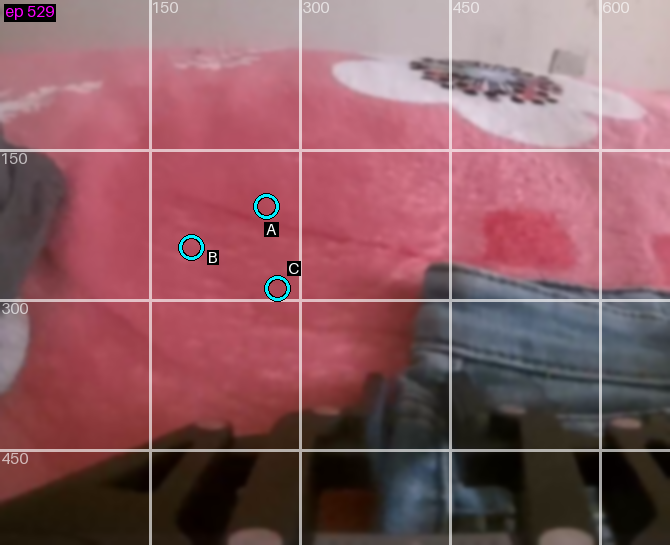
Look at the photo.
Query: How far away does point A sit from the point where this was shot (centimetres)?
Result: 23.2cm
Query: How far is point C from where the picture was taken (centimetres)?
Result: 19.3cm
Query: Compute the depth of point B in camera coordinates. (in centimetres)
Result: 20.9cm
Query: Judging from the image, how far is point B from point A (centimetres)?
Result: 4.1cm
